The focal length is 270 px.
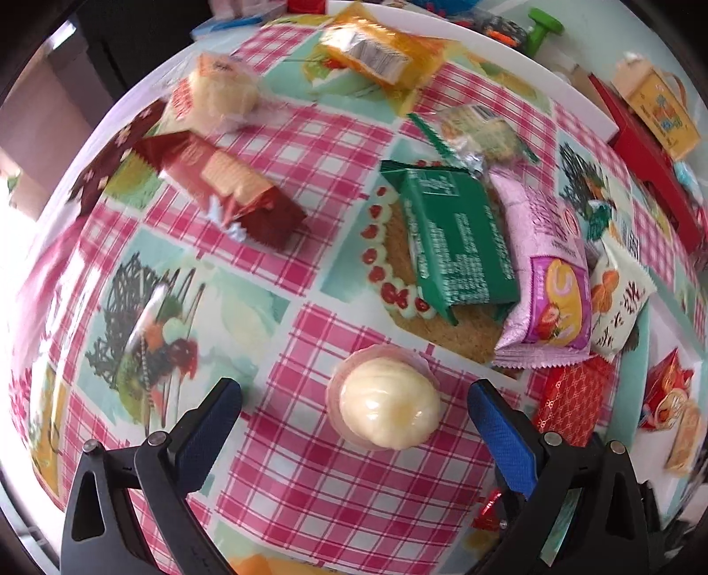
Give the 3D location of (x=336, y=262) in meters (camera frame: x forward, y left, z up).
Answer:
(0.128, 0.008, 0.020)

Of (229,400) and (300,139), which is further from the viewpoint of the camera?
(300,139)

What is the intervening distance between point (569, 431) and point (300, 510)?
15.1cm

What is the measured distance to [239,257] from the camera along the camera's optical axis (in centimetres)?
12.6

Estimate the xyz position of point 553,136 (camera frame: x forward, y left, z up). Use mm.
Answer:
(160, -180, 151)

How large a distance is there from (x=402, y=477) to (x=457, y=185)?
140 mm

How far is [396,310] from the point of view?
12.5cm

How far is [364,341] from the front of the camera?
121 millimetres

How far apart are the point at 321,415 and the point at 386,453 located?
34 mm

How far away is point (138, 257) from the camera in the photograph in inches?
4.90

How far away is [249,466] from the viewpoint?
105 mm

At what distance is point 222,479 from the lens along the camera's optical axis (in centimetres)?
10.2

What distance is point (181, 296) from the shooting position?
0.121 metres

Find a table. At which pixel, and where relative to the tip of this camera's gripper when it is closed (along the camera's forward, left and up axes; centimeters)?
(309, 486), offset (-2.6, 2.0, -4.9)

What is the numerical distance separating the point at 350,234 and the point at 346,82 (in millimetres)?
138

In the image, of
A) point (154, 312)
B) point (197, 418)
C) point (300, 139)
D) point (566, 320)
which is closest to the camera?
point (197, 418)

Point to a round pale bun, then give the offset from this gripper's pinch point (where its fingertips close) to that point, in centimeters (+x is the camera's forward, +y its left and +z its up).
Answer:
[385, 408], offset (-5.0, -1.0, 0.2)

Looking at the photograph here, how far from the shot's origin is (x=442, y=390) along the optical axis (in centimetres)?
11.8

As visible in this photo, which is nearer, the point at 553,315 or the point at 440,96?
the point at 553,315
